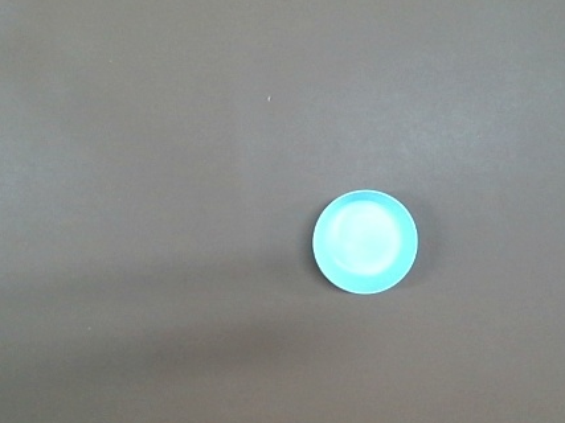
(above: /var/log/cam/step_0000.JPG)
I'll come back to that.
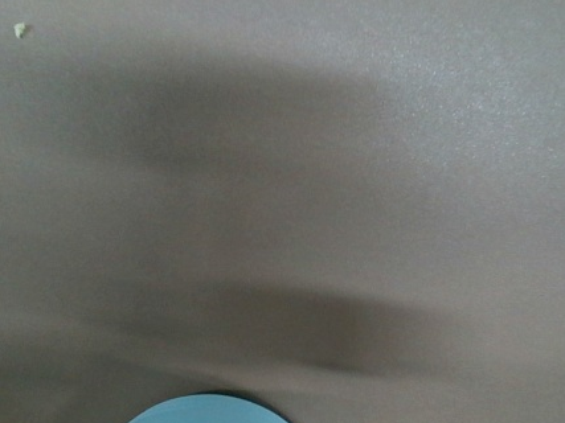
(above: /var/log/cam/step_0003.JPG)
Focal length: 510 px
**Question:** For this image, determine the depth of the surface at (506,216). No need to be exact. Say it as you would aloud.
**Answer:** twenty centimetres

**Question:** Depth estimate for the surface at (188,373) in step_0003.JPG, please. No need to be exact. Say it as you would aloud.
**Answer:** twenty-two centimetres

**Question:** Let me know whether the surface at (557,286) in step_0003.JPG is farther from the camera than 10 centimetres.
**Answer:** yep

